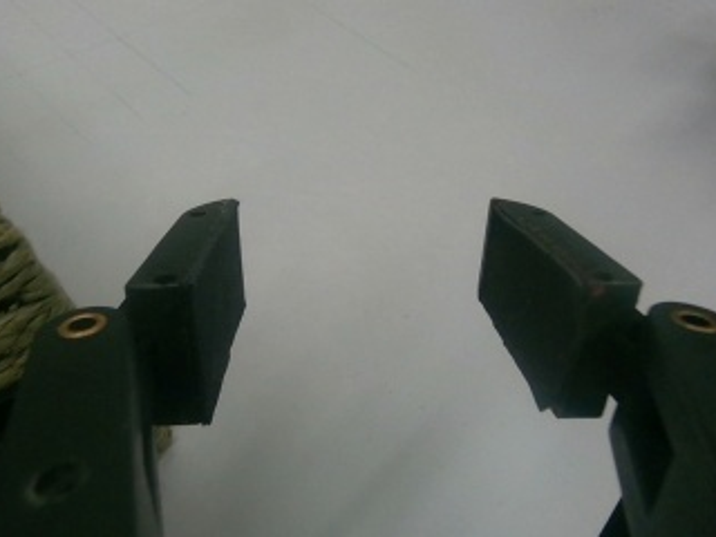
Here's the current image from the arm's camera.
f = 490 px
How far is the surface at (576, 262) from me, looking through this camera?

About 8 cm

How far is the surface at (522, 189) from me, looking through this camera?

About 25 cm

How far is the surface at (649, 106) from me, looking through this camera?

About 31 cm

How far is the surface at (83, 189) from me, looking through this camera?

About 21 cm

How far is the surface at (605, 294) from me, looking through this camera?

About 8 cm

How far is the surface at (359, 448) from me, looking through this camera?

About 17 cm

